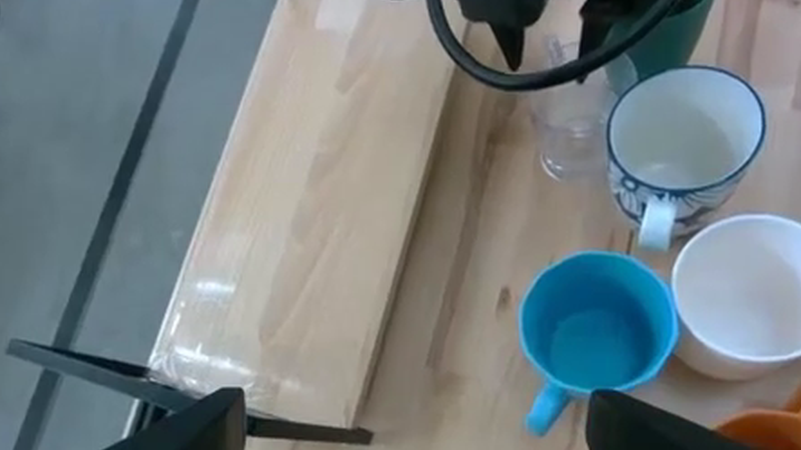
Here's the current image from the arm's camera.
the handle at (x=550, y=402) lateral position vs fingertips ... right by 10.1cm
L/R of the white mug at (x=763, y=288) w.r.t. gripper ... right
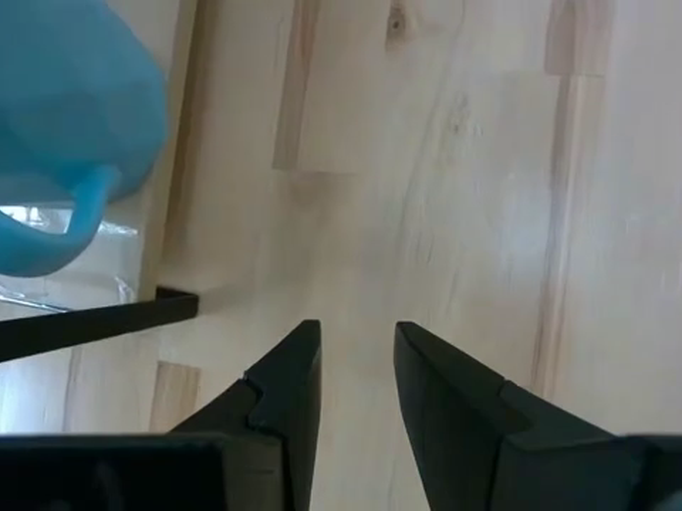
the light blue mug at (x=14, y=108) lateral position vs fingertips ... left by 8.1cm
